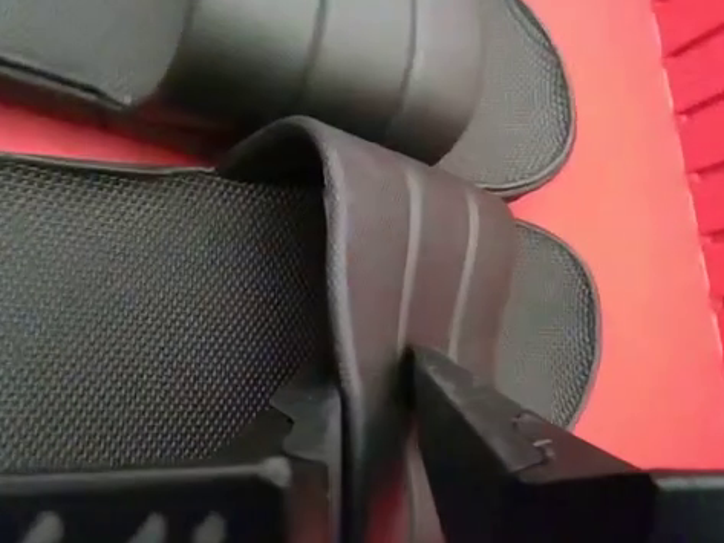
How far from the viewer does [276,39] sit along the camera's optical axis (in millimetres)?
107

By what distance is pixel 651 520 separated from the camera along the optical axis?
38mm

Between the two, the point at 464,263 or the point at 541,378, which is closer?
the point at 464,263

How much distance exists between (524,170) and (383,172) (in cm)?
10.0

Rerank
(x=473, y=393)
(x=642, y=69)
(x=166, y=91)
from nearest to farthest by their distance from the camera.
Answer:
(x=473, y=393), (x=166, y=91), (x=642, y=69)

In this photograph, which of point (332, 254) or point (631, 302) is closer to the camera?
point (332, 254)

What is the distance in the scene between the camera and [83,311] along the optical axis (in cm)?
11.2

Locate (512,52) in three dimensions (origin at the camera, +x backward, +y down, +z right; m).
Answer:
(-0.193, -0.084, 0.057)

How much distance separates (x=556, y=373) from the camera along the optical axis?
0.612 feet

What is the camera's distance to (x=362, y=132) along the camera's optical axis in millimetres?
133

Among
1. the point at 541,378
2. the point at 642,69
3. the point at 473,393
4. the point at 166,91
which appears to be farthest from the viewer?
the point at 642,69

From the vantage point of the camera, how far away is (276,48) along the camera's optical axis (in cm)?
10.8

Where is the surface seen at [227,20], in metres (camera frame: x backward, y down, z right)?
(-0.103, -0.053, -0.028)

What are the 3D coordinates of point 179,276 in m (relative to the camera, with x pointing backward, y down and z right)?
(-0.122, 0.001, -0.046)

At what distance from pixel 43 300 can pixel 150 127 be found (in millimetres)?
55

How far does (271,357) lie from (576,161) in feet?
0.581

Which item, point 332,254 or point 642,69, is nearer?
point 332,254

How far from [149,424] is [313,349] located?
45 millimetres

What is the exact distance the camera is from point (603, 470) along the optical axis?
5.7 cm

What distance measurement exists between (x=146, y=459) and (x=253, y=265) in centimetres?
5.4

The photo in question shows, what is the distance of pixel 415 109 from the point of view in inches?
5.23

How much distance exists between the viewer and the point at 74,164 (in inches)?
4.52

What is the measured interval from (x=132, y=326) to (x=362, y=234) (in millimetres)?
62
